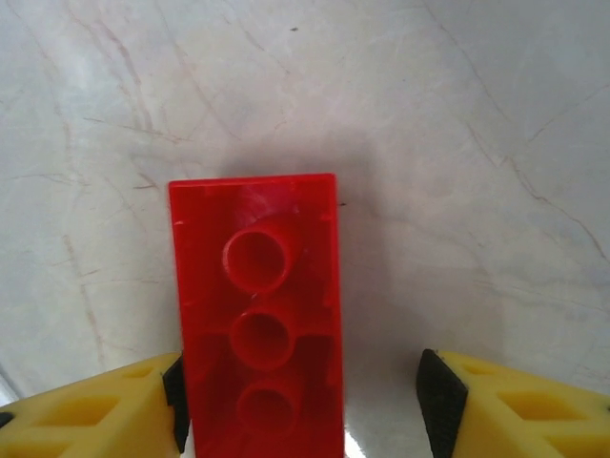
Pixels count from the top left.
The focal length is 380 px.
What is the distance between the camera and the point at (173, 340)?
Close to 9.9 cm.
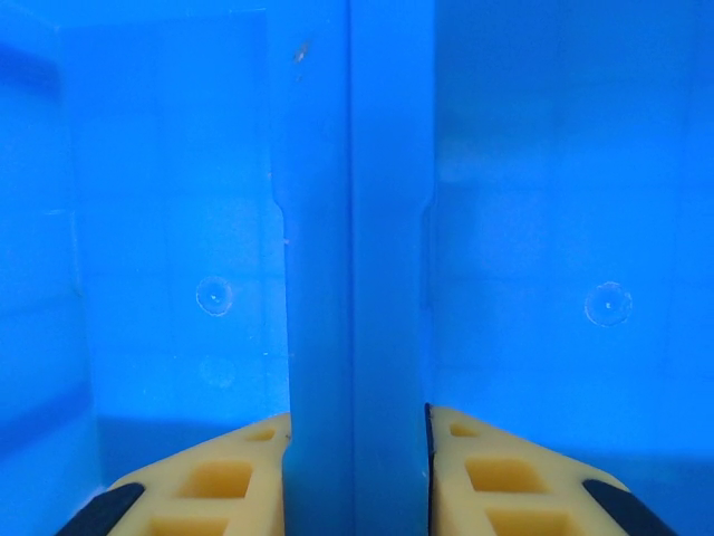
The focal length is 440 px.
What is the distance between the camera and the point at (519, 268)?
Close to 15.7 cm.
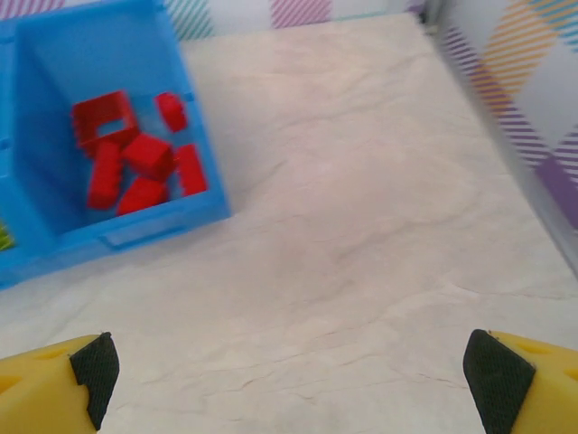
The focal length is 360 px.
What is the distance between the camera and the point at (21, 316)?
Close to 31.0 cm.
